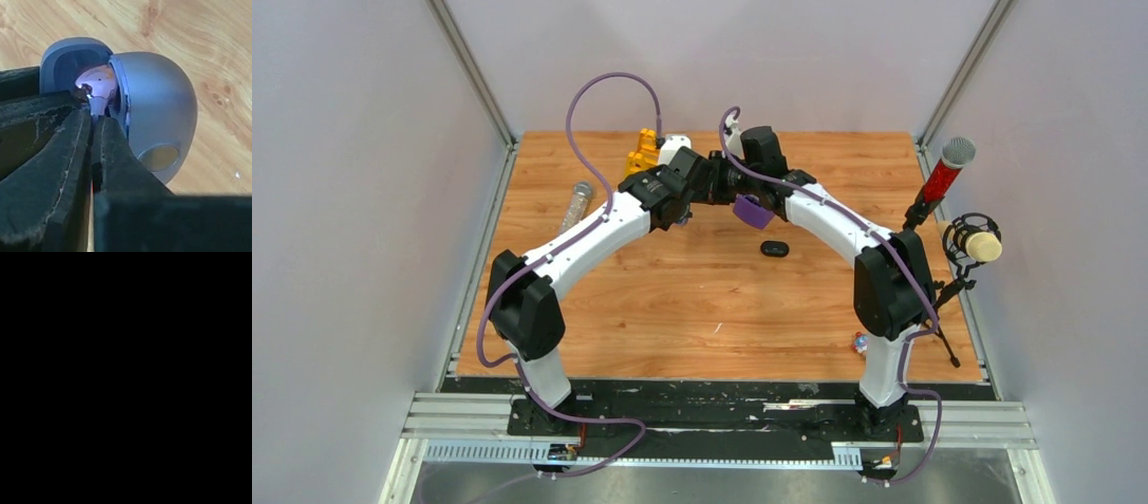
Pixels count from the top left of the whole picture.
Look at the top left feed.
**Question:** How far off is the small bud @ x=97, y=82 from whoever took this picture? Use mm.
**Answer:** Roughly 155 mm from the viewpoint.

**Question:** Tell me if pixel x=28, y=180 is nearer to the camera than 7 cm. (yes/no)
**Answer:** no

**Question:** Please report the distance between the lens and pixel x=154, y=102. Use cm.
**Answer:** Looks like 15.5 cm.

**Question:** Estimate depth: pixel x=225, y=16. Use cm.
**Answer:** Estimated at 33.5 cm.

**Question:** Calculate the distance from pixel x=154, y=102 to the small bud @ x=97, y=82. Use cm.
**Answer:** I get 1.9 cm.

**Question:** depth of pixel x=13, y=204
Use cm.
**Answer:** It's 8.1 cm away.

